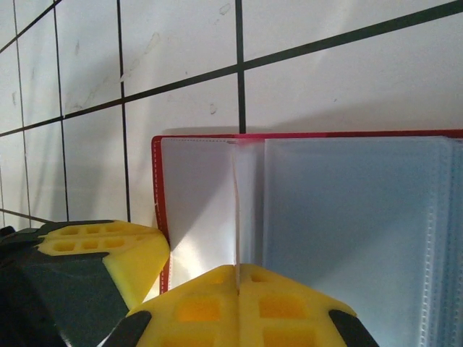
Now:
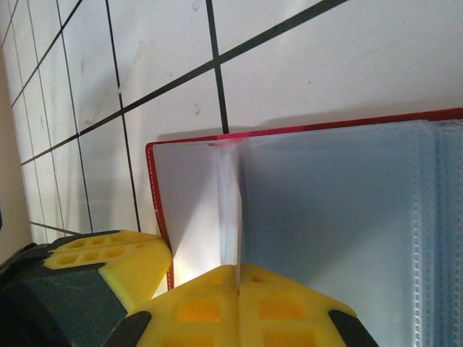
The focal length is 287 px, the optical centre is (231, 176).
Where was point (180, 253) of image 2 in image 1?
[180, 248]
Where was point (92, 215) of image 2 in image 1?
[71, 203]
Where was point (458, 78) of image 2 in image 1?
out of view
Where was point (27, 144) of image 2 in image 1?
out of view
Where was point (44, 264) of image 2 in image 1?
[39, 250]
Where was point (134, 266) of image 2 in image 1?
[133, 258]
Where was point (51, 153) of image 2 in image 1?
[23, 133]
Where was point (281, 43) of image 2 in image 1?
[311, 61]
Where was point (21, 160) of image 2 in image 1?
out of view
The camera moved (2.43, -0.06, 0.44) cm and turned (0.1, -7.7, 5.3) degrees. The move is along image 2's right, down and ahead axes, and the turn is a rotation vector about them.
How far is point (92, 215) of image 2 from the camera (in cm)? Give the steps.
Same point in image 1: (71, 203)
Lens distortion: small
Corrected for the turn = (71, 203) rotated by (-0.1, 7.7, -5.3) degrees = (121, 214)
Parallax in x = 121 - 92 = 29 px
Pixels from centre = 121 - 231 = -110 px
Depth = (focal length × move right - pixels from centre × move ahead) / parallax = (287 × 2.43 - (-110) × 0.44) / 29 = (697.41 - (-48.4)) / 29 = 745.81 / 29 = 25.7 cm
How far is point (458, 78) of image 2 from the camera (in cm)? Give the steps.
Same point in image 1: out of view, so can't triangulate
Depth by eye ≈ 7.1 cm
